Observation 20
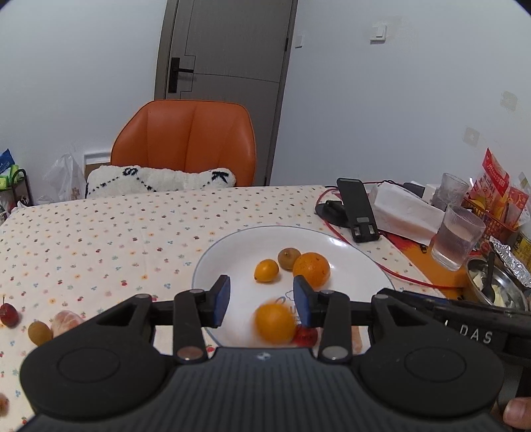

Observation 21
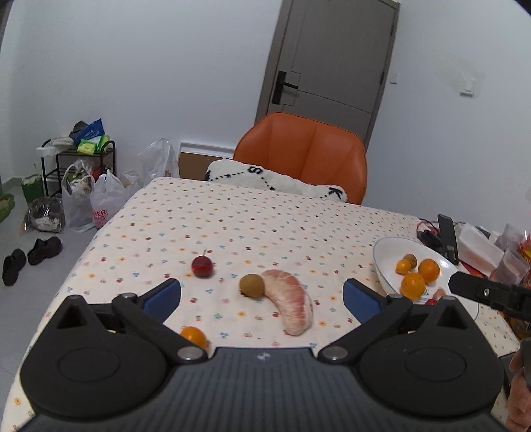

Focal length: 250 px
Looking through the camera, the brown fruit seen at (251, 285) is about 0.26 m away.
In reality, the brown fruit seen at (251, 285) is 0.03 m wide.
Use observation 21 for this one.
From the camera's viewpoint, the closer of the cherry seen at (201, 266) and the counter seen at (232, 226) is the cherry.
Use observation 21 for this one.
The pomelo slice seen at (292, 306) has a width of 0.04 m.
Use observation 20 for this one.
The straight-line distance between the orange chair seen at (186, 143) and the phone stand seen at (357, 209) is 0.58 m.
